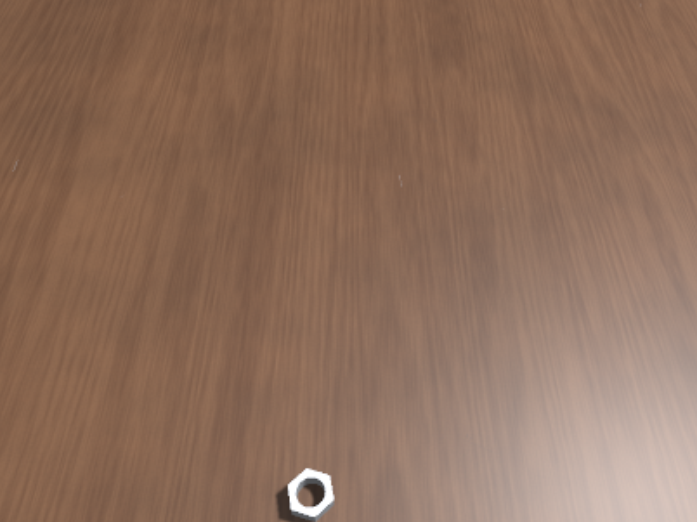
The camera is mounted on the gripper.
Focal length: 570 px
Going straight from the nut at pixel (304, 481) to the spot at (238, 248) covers 10 cm.
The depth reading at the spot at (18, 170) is 26 cm.
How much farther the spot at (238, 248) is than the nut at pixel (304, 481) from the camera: 6 cm.
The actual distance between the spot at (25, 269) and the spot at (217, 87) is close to 12 cm.
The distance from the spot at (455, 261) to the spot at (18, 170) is 18 cm.
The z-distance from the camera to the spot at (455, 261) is 23 cm.
